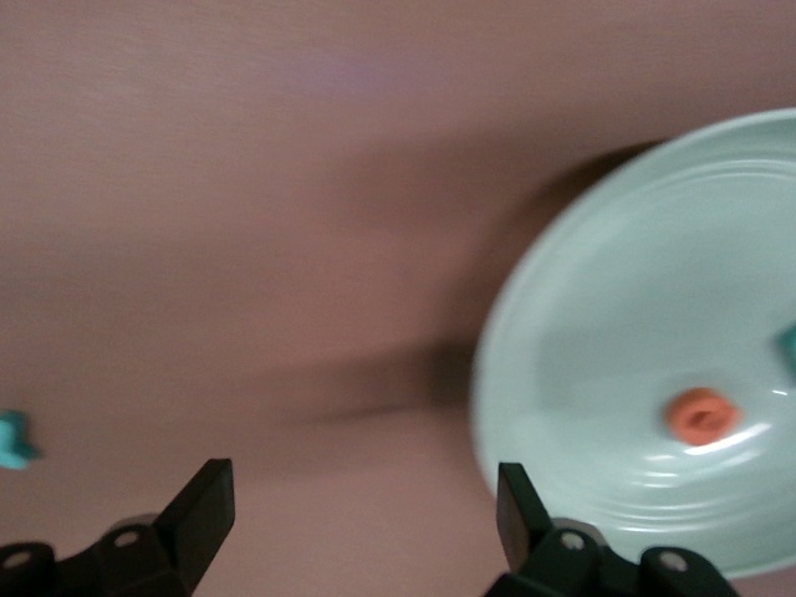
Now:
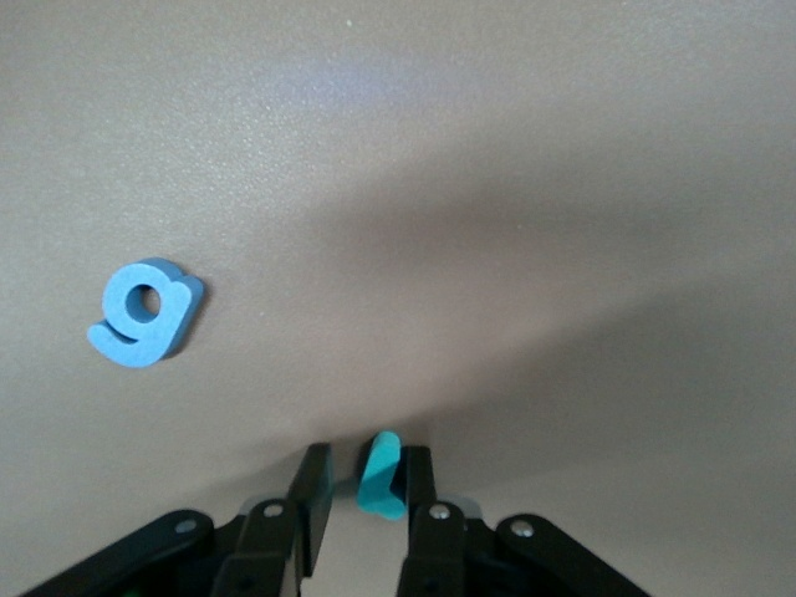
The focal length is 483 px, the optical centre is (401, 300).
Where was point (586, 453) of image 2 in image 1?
[149, 442]
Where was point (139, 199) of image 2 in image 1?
out of view
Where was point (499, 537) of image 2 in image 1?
on the gripper
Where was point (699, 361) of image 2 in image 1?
[220, 394]
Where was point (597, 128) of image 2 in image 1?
[129, 231]
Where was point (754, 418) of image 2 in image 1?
[263, 436]
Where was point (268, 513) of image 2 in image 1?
on the gripper
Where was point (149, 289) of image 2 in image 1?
out of view
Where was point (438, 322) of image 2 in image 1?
[32, 343]
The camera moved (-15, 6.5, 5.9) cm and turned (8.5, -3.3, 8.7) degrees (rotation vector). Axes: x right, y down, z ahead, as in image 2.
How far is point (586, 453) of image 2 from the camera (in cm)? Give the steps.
Same point in image 1: (149, 442)
Lens distortion: small
With the camera's turn undone = (149, 442) rotated by (-8.5, 3.3, -8.7) degrees = (199, 555)
Shift in x = 199 − 586 = -387 px
Pixels from centre = 199 − 401 = -202 px
Depth = (focal length × move right − pixels from centre × move ahead) / shift = (483 × (-15) − (-202) × 5.9) / (-387) = (-7245 − (-1191.8)) / (-387) = -6053.2 / (-387) = 15.6 cm
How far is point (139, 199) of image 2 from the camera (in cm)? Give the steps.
Same point in image 1: out of view, so can't triangulate
Depth ≈ 13.9 cm
